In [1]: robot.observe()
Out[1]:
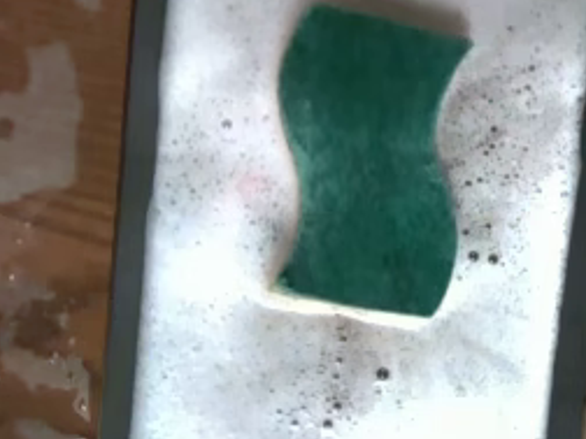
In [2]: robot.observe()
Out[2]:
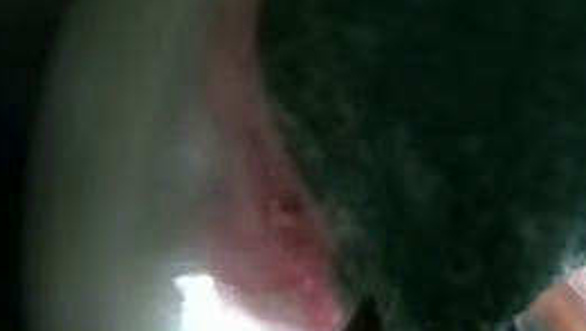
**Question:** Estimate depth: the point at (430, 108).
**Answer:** 8.2 cm

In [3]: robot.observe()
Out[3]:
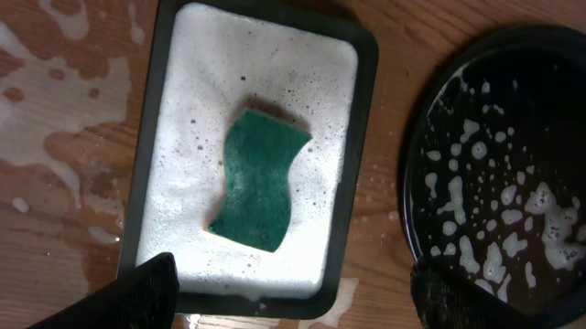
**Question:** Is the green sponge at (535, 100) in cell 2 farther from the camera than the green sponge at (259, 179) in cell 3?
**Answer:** No

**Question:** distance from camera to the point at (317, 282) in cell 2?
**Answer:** 10.8 cm

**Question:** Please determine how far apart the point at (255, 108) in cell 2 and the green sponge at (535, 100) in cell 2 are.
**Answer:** 3.7 cm

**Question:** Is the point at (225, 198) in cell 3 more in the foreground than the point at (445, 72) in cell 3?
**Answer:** Yes

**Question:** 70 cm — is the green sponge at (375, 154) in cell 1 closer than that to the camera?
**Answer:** Yes

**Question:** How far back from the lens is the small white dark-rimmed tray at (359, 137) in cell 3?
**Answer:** 29.6 cm

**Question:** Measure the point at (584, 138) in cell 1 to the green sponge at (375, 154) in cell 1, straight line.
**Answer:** 9.4 cm

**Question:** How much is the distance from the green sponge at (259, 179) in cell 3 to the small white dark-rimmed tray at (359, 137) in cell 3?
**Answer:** 10.9 cm

